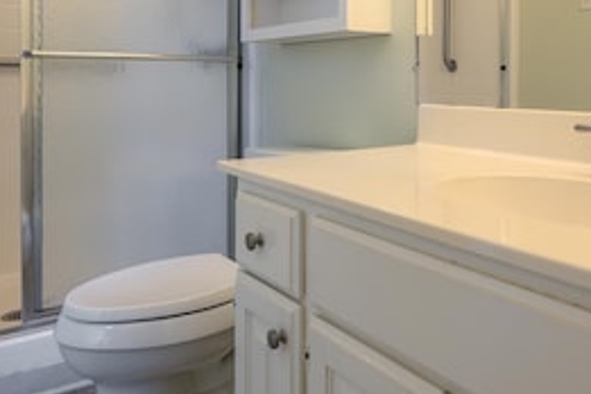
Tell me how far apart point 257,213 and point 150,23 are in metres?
1.22

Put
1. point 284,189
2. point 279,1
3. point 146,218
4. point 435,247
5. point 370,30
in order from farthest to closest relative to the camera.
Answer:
1. point 146,218
2. point 279,1
3. point 370,30
4. point 284,189
5. point 435,247

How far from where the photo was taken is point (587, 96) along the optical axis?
1034mm

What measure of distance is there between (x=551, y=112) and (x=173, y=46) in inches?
56.4

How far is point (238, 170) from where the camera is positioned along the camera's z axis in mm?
1118

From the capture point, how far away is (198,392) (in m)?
1.76

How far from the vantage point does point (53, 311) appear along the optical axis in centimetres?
206

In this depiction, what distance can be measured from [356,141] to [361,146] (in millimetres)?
25

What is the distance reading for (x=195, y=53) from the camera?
211 cm

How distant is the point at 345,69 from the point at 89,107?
945mm

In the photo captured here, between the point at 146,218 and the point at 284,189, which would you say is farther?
the point at 146,218

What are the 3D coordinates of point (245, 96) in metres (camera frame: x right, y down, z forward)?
(-0.19, -0.42, 2.23)

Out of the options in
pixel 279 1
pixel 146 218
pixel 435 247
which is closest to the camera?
pixel 435 247

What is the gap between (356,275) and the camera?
2.77 ft

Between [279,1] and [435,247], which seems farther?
[279,1]

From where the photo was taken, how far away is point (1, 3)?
2381mm

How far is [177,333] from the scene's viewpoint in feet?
4.83

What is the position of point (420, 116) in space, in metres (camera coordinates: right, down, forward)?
(0.32, -0.21, 1.42)

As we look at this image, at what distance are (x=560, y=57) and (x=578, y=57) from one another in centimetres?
4

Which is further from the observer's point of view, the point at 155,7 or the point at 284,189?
the point at 155,7

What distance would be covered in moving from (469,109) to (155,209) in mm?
1344

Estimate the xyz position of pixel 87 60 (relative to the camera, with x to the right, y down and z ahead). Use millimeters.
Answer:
(-705, -486, 1957)

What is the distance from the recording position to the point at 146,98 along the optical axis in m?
2.12
